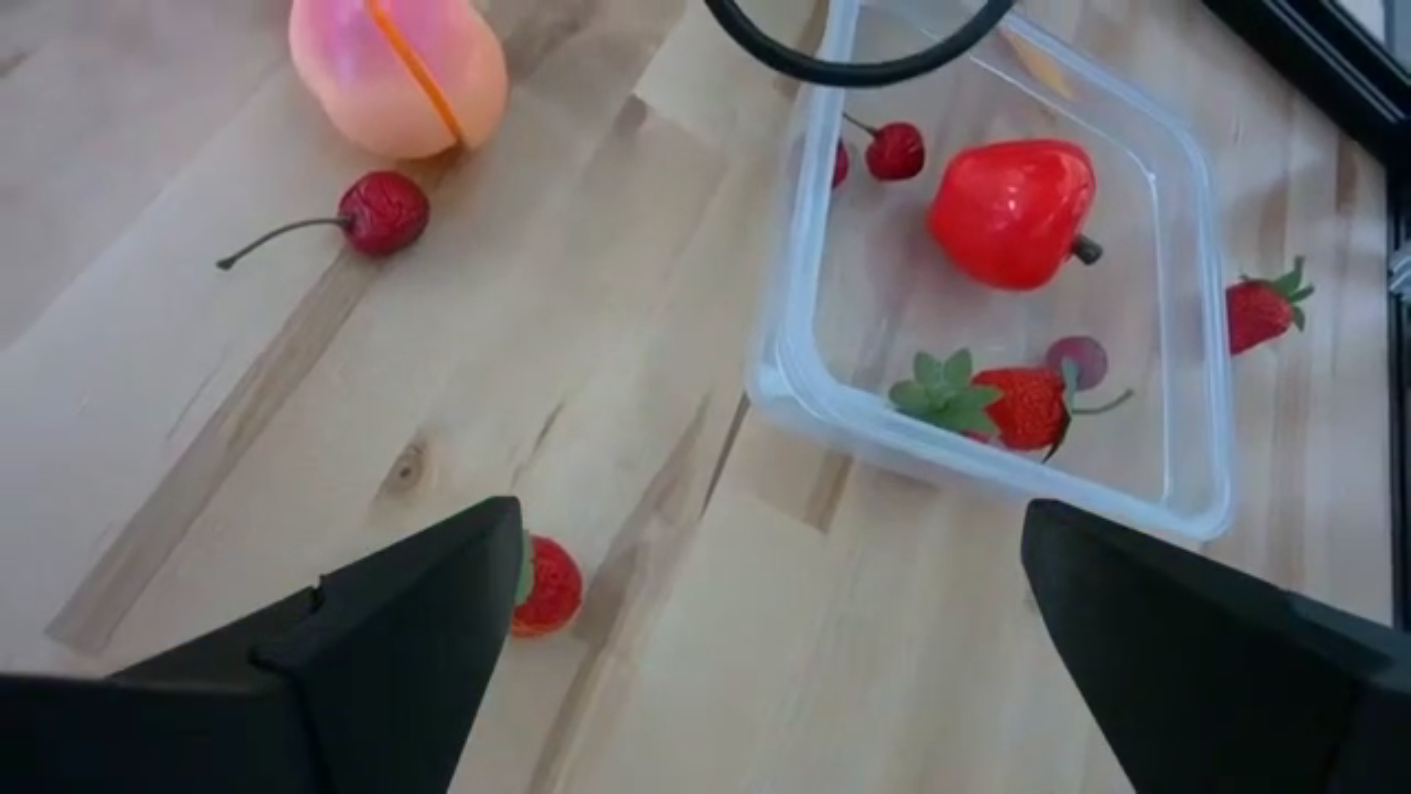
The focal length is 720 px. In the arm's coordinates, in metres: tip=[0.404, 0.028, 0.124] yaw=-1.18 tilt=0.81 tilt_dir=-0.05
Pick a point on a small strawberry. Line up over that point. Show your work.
Small strawberry: at (1262, 301)
Going straight down, the gripper lands at: (586, 599)
Gap right in the image ≈ 0.313 m
Gap up in the image ≈ 0.150 m
Image right, in the arm's axes = (cos(yaw), sin(yaw)) = (cos(-1.18), sin(-1.18)) = (0.381, -0.925)
Image up, in the arm's axes = (-sin(yaw), cos(yaw)) = (0.925, 0.381)
Move = gap right × image right + gap up × image up = 0.313 × (0.381, -0.925) + 0.150 × (0.925, 0.381) = (0.258, -0.232) m
Target = tip + move = (0.404, 0.028) + (0.258, -0.232) = (0.662, -0.204) m
Distance to move = √(0.258² + (-0.232)²) = 0.347 m
Lined up before moving (within 0.02 m)? 0.347 ≥ 0.02, so no
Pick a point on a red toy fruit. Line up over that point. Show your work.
Red toy fruit: at (1010, 201)
Going straight down, the gripper lands at: (586, 599)
Gap right in the image ≈ 0.134 m
Gap up in the image ≈ 0.142 m
Image right, in the arm's axes = (cos(yaw), sin(yaw)) = (cos(-1.18), sin(-1.18)) = (0.381, -0.925)
Image up, in the arm's axes = (-sin(yaw), cos(yaw)) = (0.925, 0.381)
Move = gap right × image right + gap up × image up = 0.134 × (0.381, -0.925) + 0.142 × (0.925, 0.381) = (0.182, -0.070) m
Target = tip + move = (0.404, 0.028) + (0.182, -0.070) = (0.586, -0.042) m
Distance to move = √(0.182² + (-0.070)²) = 0.195 m
Lined up before moving (within 0.02 m)? 0.195 ≥ 0.02, so no
